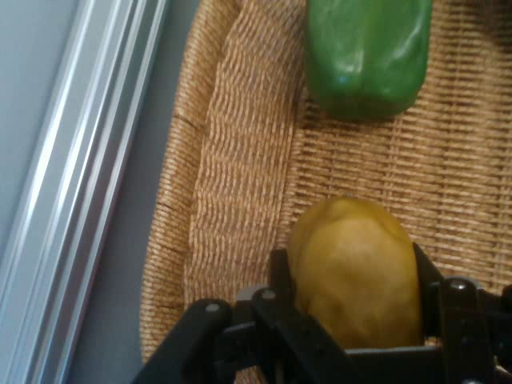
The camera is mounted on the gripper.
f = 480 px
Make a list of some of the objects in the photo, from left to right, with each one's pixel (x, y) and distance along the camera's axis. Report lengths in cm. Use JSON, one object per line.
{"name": "brown wicker basket", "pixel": [249, 150], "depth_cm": 28.3}
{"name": "green bell pepper", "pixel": [365, 58], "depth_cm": 23.1}

